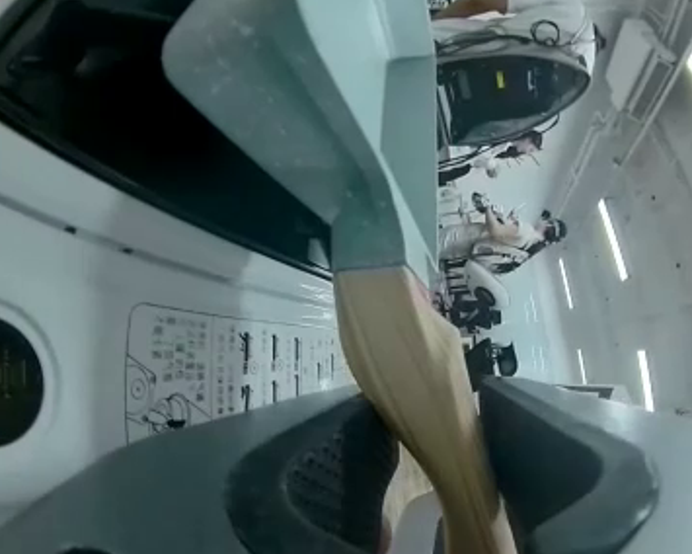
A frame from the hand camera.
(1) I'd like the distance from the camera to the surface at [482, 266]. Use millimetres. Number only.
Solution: 1874
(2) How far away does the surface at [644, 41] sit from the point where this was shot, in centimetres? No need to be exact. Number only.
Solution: 118
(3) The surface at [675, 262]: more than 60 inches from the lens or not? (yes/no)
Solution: Yes.
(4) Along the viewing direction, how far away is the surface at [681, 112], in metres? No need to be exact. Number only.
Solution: 1.37
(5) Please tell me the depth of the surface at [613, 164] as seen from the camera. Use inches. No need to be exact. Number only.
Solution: 97
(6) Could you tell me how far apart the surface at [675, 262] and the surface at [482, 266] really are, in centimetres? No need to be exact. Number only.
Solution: 294
